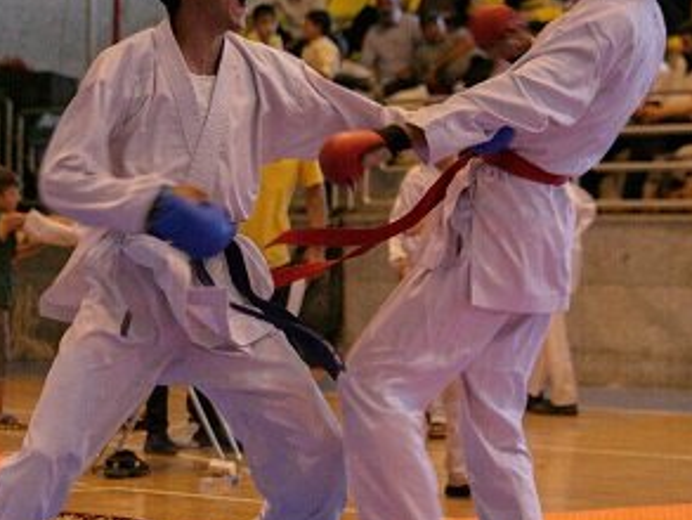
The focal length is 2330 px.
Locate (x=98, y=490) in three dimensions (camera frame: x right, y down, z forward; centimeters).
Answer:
(-94, 88, 886)

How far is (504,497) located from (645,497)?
12.0 feet

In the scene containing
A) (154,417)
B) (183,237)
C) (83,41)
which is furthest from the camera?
(83,41)

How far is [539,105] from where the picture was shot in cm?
506

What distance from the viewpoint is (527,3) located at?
18.2 m

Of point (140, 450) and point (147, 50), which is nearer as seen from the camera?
point (147, 50)

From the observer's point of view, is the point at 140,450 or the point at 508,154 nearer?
the point at 508,154

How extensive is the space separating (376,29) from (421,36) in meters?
0.41

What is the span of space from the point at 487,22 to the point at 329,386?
8.48 meters

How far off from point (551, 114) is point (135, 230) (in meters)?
0.95

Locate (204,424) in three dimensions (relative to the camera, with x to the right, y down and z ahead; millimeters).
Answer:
(-605, 701, 9948)

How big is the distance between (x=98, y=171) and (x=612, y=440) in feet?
21.3

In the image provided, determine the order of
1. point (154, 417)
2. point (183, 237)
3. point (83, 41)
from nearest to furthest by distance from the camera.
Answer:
point (183, 237), point (154, 417), point (83, 41)

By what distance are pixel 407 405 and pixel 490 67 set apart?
20.1 ft

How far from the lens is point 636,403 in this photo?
13388 mm

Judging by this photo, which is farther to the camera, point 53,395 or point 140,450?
point 140,450

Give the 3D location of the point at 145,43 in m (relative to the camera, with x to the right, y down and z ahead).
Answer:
(-0.44, -0.48, 5.13)

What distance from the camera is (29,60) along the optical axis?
64.9ft

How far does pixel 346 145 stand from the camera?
4.92 m

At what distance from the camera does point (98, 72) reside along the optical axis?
5.04 m

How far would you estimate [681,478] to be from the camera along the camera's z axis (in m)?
9.41

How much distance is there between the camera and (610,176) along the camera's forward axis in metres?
15.4

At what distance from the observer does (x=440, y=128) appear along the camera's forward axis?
491cm
